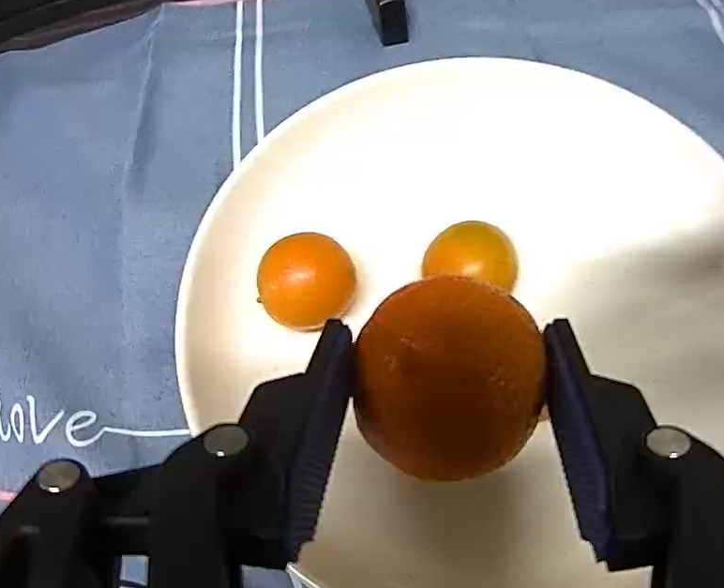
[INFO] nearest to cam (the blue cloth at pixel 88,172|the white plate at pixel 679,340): white plate
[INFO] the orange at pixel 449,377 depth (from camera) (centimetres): 10.8
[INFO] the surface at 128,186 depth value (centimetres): 27.7
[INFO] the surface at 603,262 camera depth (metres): 0.243
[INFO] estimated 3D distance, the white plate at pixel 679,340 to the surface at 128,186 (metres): 0.273
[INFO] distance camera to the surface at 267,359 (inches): 9.1
